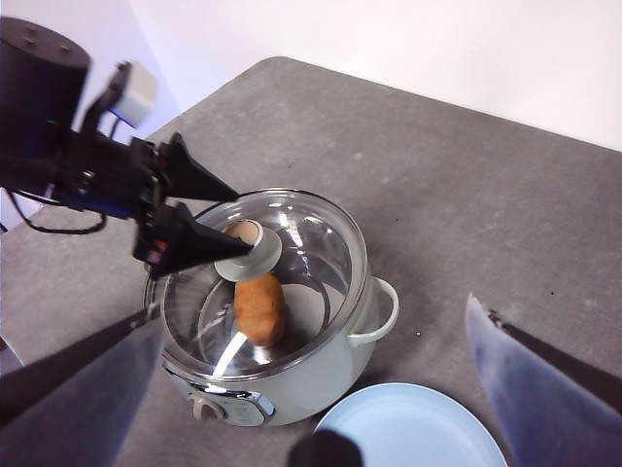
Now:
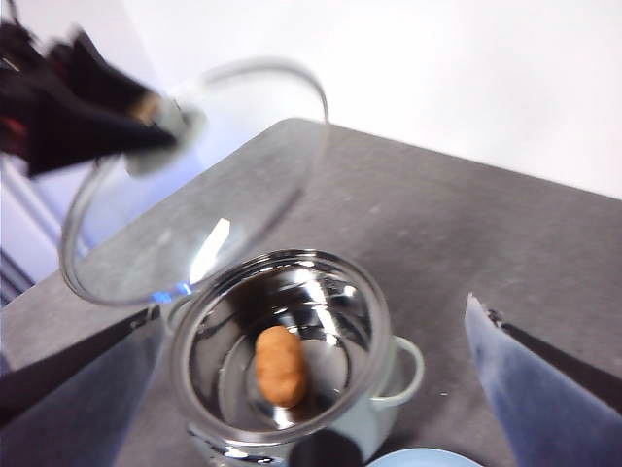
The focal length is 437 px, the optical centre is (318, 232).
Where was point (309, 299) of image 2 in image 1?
[289, 243]
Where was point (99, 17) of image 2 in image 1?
out of view
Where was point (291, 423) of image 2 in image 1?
[268, 360]
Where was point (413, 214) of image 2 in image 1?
[397, 160]
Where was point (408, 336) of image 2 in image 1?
[386, 277]
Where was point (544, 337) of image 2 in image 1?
[519, 280]
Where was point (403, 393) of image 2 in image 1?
[379, 330]
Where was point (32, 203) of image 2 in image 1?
hidden
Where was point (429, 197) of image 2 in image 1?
[413, 144]
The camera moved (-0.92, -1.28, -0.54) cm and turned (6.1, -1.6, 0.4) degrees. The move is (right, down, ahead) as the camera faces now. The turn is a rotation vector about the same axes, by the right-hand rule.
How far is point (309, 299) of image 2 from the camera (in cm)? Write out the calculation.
Match in image 1: (289, 243)
Lens distortion: small
With the camera's turn undone = (289, 243) rotated by (-6.1, 1.6, -0.4) degrees = (301, 290)
Disparity in y = 290 − 299 = -9 px, too small to triangulate
Estimated depth ≈ 55.5 cm
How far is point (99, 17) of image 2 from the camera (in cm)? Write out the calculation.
Match in image 1: out of view, so can't triangulate
Estimated depth ≈ 125.3 cm
